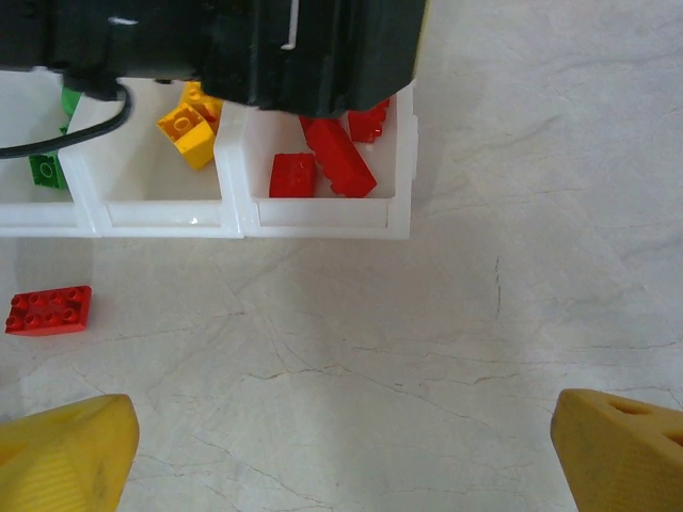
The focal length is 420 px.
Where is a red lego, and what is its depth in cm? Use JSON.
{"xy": [50, 312], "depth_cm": 31.5}
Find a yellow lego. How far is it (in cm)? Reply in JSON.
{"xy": [188, 130], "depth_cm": 34.1}
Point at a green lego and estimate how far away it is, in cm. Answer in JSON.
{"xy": [46, 170], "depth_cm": 38.0}
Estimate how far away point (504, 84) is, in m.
0.36
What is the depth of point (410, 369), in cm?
28.0
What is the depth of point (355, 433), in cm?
26.9
